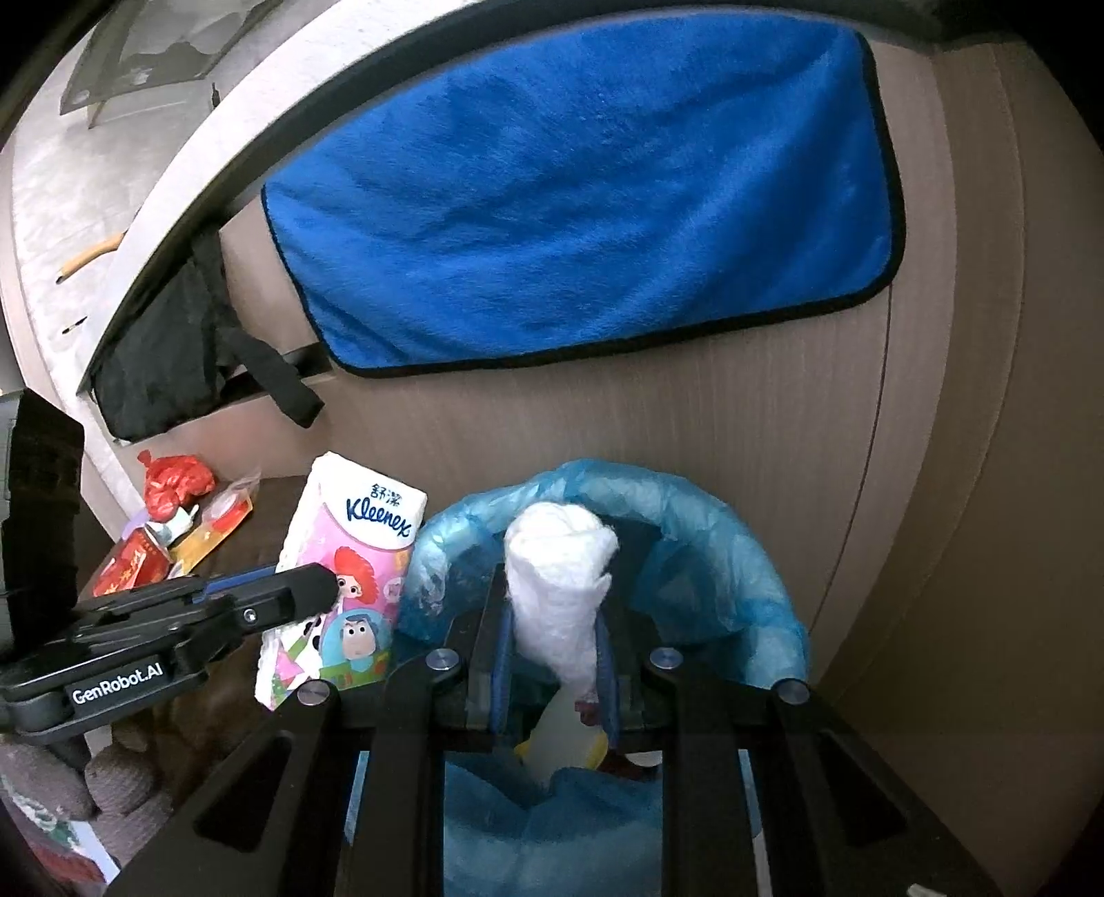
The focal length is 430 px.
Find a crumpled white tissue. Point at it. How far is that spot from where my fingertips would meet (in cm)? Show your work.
Where the fingertips would meet: pixel (553, 585), depth ~ 12.9 cm
Crumpled white tissue: pixel (559, 587), depth ~ 9.6 cm
Ahead = object depth - fingertip depth = 9.6 - 12.9 = -3.3 cm
Right of the fingertips ~ 0.1 cm
Down from the fingertips ~ -0.9 cm
Distance = sqrt(ahead**2 + right**2 + down**2) = sqrt((-3.3)**2 + 0.1**2 + (-0.9)**2) = 3.4 cm
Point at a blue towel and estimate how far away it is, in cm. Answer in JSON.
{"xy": [587, 201], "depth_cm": 16.8}
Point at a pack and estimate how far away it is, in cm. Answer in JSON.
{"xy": [352, 573], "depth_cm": 15.9}
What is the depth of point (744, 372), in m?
0.21
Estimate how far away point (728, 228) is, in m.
0.16
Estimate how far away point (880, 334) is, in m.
0.17
